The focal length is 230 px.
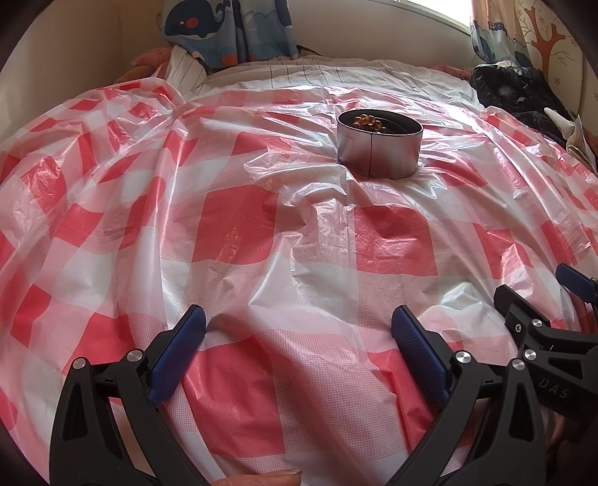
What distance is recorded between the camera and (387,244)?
146mm

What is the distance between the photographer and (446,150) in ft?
0.763

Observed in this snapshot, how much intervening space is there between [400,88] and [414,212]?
2.165 feet

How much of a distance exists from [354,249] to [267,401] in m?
0.100

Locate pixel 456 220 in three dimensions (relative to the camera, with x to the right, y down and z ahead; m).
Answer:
(0.133, -0.019, 0.160)

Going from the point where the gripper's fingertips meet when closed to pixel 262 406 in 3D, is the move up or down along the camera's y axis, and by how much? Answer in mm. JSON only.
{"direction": "down", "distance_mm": 31}

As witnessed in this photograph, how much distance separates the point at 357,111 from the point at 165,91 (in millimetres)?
458

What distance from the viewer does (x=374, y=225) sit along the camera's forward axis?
0.513 feet

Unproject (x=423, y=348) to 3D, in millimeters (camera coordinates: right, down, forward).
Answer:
(49, 40, 72)

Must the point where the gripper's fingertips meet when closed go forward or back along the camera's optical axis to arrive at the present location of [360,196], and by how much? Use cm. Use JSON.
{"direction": "forward", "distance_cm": 3.9}

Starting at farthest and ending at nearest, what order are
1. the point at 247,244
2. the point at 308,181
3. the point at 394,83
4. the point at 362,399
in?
the point at 394,83 > the point at 308,181 > the point at 247,244 > the point at 362,399

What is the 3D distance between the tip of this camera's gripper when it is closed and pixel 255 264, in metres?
0.033

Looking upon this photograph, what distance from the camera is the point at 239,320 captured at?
101 millimetres

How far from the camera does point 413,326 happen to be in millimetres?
84

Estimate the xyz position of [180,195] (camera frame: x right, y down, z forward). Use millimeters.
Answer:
(-92, -38, 163)

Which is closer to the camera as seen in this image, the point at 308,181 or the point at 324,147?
the point at 308,181

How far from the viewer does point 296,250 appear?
0.455 feet

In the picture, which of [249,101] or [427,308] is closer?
[427,308]

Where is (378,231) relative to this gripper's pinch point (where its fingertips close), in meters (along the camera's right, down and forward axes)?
(0.056, -0.043, 0.023)

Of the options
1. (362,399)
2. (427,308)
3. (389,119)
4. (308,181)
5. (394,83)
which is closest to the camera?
(362,399)

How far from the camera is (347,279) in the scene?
0.127 meters

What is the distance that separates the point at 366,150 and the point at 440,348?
19.2 cm

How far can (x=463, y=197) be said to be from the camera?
17.8cm

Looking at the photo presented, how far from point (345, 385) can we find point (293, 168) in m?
0.153

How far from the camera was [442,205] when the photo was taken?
6.65 inches

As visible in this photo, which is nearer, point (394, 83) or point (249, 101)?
point (249, 101)

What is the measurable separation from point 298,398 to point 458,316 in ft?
0.322
